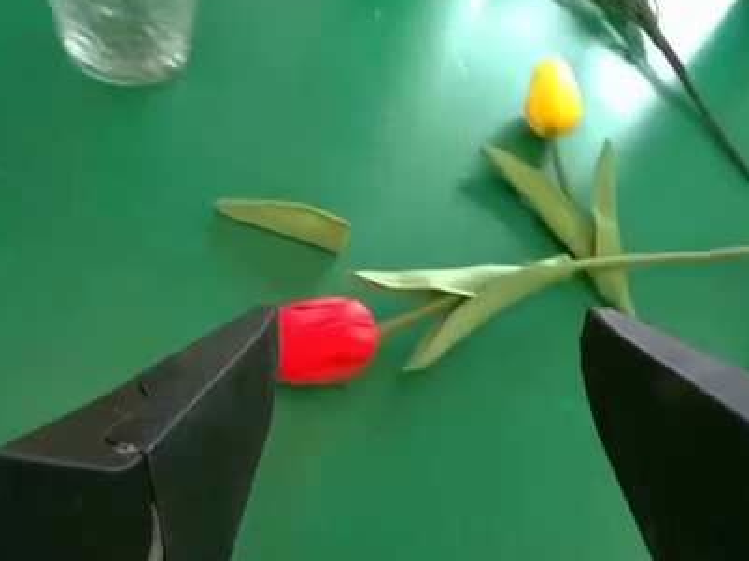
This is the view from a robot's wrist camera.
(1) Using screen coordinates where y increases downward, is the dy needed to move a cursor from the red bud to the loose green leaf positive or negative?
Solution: Negative
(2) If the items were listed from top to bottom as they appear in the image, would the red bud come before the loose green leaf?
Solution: No
